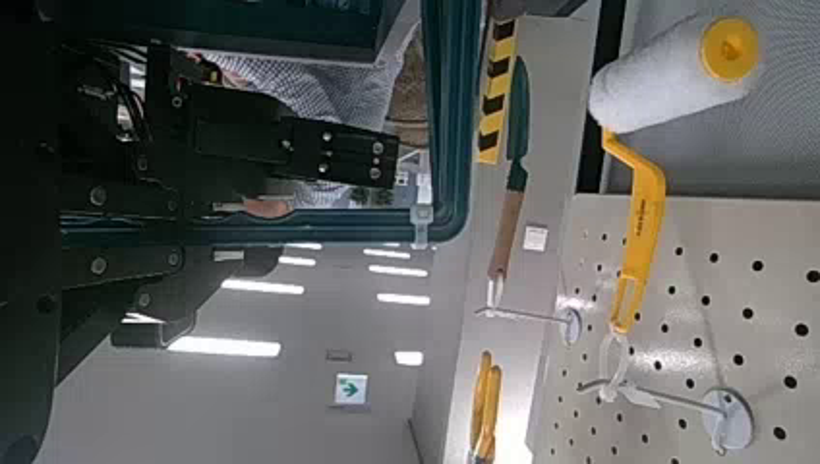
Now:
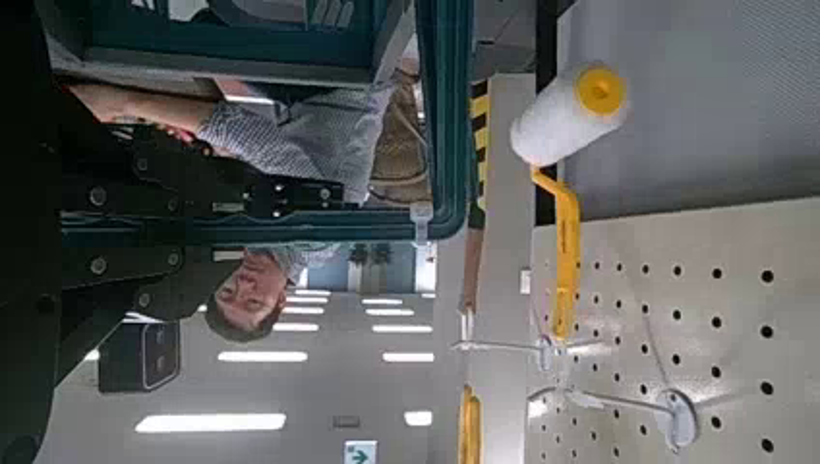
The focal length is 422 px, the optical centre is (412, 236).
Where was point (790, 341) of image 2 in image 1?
out of view
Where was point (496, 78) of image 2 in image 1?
[524, 19]
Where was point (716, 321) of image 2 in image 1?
[800, 329]
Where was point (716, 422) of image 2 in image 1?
[780, 433]
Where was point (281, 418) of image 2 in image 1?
[277, 347]
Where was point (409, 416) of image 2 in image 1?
[399, 355]
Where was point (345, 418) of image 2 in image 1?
[337, 352]
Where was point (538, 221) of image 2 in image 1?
[579, 187]
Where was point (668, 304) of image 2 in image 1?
[738, 300]
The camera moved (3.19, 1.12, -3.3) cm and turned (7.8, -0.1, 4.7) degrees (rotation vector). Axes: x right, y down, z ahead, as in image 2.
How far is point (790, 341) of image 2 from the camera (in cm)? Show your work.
Same point in image 1: out of view, so can't triangulate
Depth by eye ≈ 20.8 cm
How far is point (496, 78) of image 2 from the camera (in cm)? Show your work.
Same point in image 1: (524, 19)
Lens distortion: small
Corrected for the turn = (524, 19) rotated by (-7.8, 0.1, -4.7) degrees = (503, 79)
Shift in x = 503 - 496 = 7 px, too small to triangulate
Depth by eye ≈ 226.0 cm
